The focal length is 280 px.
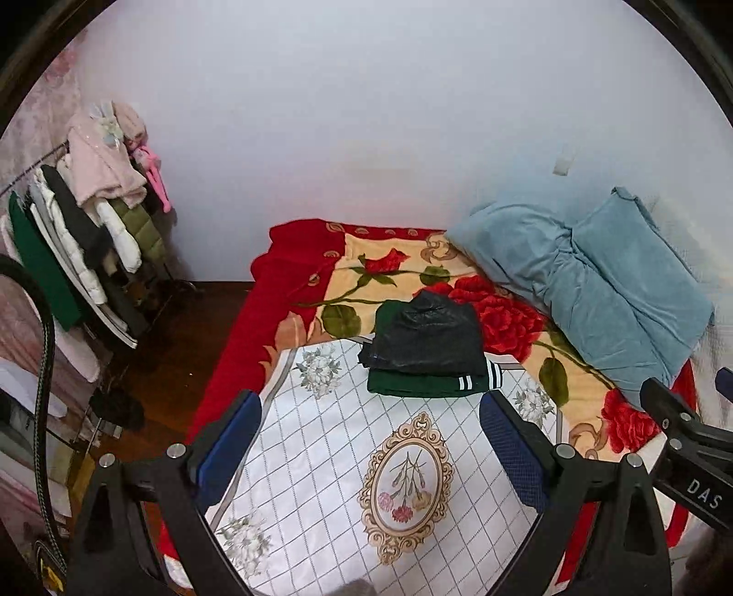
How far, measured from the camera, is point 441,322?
2.415 feet

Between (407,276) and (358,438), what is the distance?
0.638 metres

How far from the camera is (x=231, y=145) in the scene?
40.20 inches

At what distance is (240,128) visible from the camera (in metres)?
0.959

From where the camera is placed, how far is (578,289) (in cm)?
74.5

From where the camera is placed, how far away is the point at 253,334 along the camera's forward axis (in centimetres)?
84.5

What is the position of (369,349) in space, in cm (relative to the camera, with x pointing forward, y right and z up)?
(69.6, -0.1, -10.1)

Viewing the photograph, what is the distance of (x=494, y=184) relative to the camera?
108.1 centimetres

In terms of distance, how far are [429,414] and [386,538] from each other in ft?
1.105

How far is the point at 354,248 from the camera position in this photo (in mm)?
1185

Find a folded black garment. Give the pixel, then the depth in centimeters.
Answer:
(428, 337), 72.0 centimeters

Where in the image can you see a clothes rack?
[87, 229]

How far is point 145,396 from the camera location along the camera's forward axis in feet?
3.644

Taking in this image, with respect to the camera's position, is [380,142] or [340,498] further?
[380,142]

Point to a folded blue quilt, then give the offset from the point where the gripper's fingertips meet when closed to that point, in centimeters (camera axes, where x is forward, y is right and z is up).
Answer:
(595, 279), offset (59.9, 77.8, 13.5)

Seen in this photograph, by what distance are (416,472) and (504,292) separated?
2.381 ft

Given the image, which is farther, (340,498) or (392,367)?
(392,367)

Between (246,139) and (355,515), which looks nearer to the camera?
(355,515)

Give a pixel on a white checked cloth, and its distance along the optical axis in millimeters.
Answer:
(330,458), 603 millimeters

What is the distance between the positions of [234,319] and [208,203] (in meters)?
0.679

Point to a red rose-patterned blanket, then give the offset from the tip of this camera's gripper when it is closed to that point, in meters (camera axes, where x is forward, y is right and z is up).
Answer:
(293, 284), offset (0.886, -0.288, 0.124)

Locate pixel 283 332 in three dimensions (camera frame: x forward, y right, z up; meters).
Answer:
(0.865, -0.279, -0.076)
